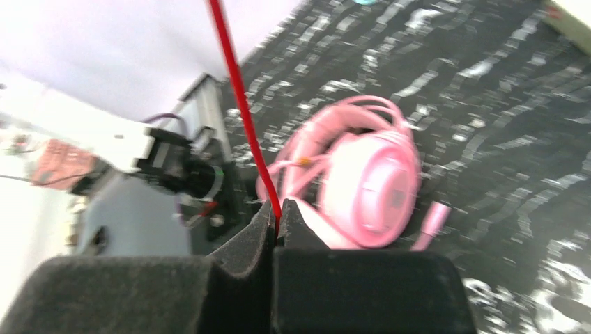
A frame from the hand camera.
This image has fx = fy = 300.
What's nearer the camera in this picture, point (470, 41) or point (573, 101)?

point (573, 101)

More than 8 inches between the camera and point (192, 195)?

yes

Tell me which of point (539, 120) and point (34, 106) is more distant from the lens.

point (34, 106)

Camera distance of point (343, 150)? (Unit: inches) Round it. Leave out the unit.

11

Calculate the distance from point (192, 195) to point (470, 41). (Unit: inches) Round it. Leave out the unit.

17

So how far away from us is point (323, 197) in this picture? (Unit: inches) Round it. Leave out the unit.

11

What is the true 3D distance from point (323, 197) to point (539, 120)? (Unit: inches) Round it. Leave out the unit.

8

